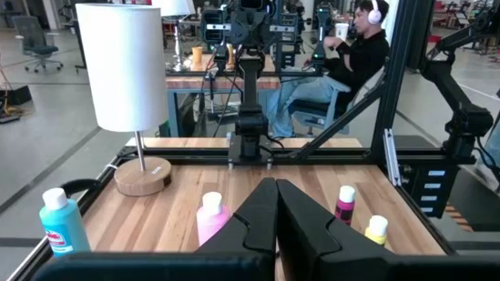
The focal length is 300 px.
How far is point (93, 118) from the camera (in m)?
3.53
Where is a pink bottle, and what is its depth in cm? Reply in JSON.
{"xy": [214, 215], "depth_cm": 41.9}
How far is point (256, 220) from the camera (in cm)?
7.2
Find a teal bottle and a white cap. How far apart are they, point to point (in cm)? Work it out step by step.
Teal bottle: at (60, 215), depth ≈ 42.8 cm
White cap: at (211, 197), depth ≈ 42.2 cm
Difference in the image plane ≈ 22.5 cm
Depth difference = 42.8 - 42.2 = 0.6 cm
Total distance = √(difference in the image plane² + depth difference²) = √(22.5² + 0.6²) = 22.5 cm
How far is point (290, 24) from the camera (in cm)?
58.6
